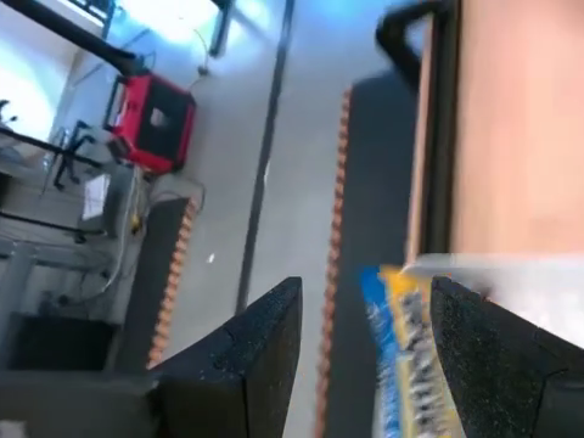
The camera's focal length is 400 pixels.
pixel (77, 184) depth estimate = 9.4 feet
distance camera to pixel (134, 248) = 7.6 feet
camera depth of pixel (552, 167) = 0.8 feet
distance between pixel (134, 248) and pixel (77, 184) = 3.0 feet
